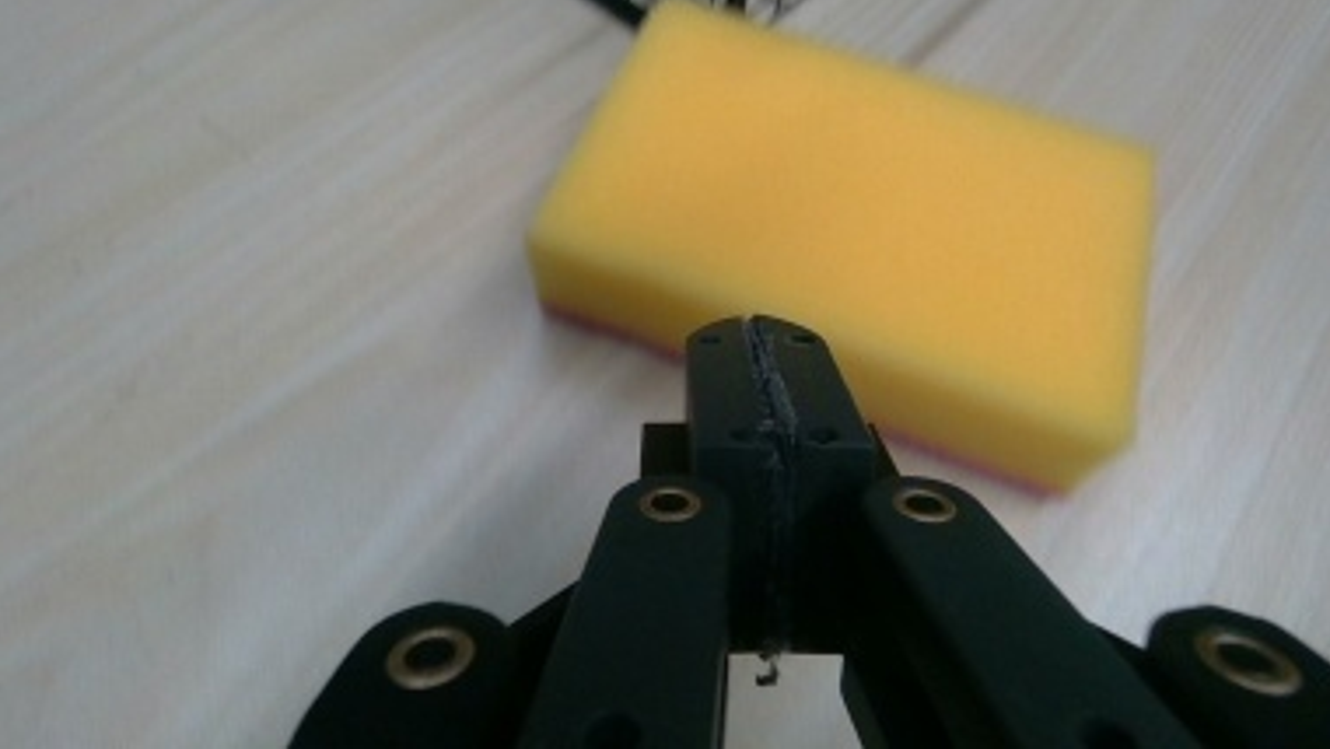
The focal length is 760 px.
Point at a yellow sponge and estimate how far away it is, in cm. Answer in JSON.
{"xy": [799, 183], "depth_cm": 14.3}
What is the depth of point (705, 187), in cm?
14.1
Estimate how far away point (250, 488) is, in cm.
14.1
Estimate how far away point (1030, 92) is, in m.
0.200
